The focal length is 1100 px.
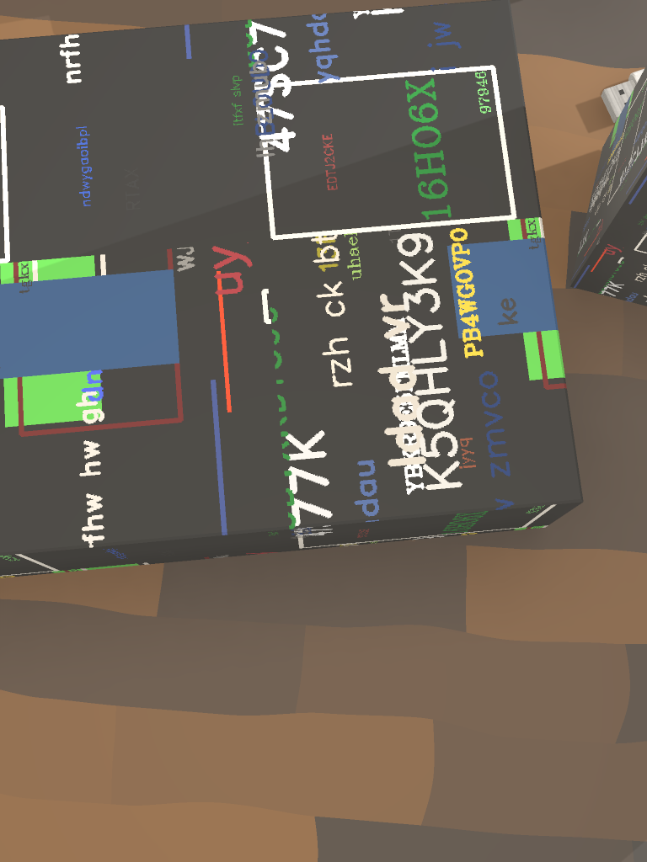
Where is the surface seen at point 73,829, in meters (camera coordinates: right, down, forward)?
(-0.079, 0.127, 0.350)

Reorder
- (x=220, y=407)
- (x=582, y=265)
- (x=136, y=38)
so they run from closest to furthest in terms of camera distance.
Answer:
1. (x=220, y=407)
2. (x=136, y=38)
3. (x=582, y=265)

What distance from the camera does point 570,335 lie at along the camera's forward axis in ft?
1.271

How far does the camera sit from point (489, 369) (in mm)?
326

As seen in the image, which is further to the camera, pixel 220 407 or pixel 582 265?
pixel 582 265

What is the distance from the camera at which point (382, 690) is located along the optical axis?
0.360 metres

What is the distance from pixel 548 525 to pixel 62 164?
7.73 inches

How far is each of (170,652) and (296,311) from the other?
12.1cm

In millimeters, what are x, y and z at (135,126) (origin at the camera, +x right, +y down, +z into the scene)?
(-58, -95, 343)

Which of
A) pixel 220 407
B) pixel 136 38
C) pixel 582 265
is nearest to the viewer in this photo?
pixel 220 407

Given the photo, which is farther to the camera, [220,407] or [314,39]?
[314,39]

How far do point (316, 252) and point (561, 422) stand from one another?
0.292 feet

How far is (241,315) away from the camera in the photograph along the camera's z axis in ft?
1.080

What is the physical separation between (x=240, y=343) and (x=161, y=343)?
0.023 m

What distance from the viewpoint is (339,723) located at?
1.174 feet

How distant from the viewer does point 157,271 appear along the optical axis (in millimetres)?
332

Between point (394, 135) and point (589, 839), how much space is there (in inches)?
9.07

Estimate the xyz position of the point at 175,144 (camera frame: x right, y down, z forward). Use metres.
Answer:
(-0.046, -0.089, 0.341)

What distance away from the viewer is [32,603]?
366 millimetres

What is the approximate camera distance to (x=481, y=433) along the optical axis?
0.322 m

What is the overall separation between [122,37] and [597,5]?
7.23 inches

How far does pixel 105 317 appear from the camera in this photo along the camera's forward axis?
1.079 ft
